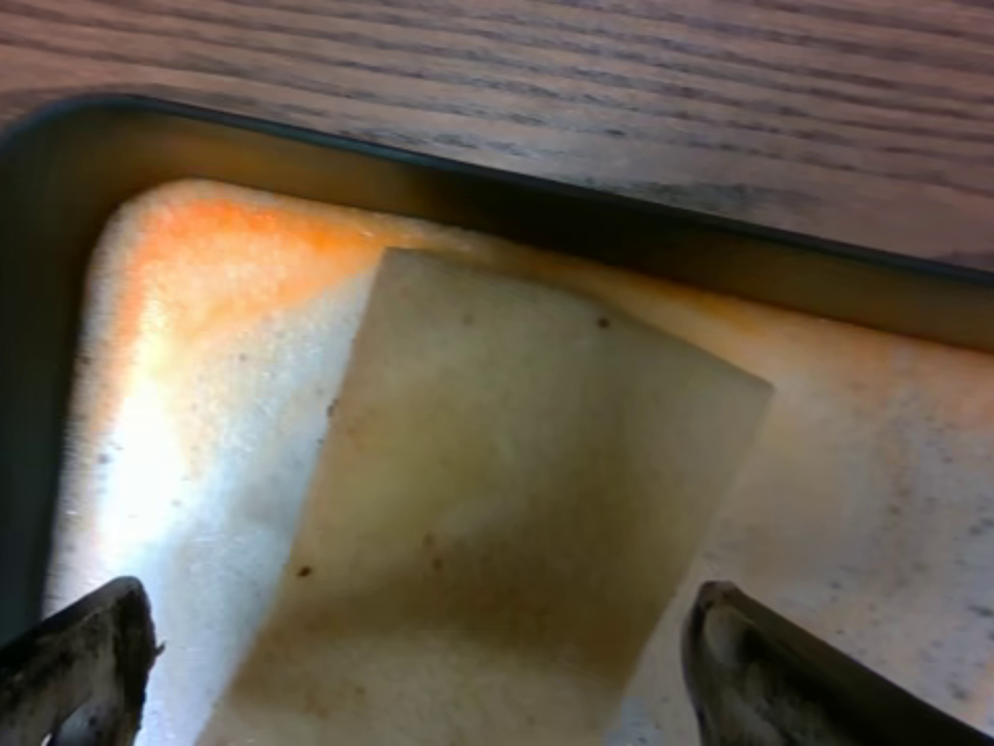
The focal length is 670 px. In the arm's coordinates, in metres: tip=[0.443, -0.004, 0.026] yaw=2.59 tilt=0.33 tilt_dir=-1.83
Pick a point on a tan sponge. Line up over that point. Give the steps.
Tan sponge: at (508, 498)
Where the gripper would land: (423, 576)
Gap right in the image ≈ 0.013 m
Gap up in the image ≈ 0.013 m
Image right, in the arm's axes = (cos(yaw), sin(yaw)) = (cos(2.59), sin(2.59)) = (-0.852, 0.524)
Image up, in the arm's axes = (-sin(yaw), cos(yaw)) = (-0.524, -0.852)
Move = gap right × image right + gap up × image up = 0.013 × (-0.852, 0.524) + 0.013 × (-0.524, -0.852) = (-0.018, -0.004) m
Target = tip + move = (0.443, -0.004) + (-0.018, -0.004) = (0.425, -0.008) m
Distance to move = √((-0.018)² + (-0.004)²) = 0.018 m
Already lined up (within 0.02 m)? 0.018 < 0.02, so yes
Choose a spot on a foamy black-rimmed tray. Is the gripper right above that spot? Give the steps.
Foamy black-rimmed tray: at (7, 311)
Where the gripper would land: (423, 576)
Gap right in the image ≈ -0.062 m
Gap up in the image ≈ 0.042 m
Image right, in the arm's axes = (cos(yaw), sin(yaw)) = (cos(2.59), sin(2.59)) = (-0.852, 0.524)
Image up, in the arm's axes = (-sin(yaw), cos(yaw)) = (-0.524, -0.852)
Move = gap right × image right + gap up × image up = -0.062 × (-0.852, 0.524) + 0.042 × (-0.524, -0.852) = (0.031, -0.068) m
Target = tip + move = (0.443, -0.004) + (0.031, -0.068) = (0.474, -0.072) m
Distance to move = √(0.031² + (-0.068)²) = 0.075 m
Lined up (within 0.02 m)? 0.075 ≥ 0.02, so no
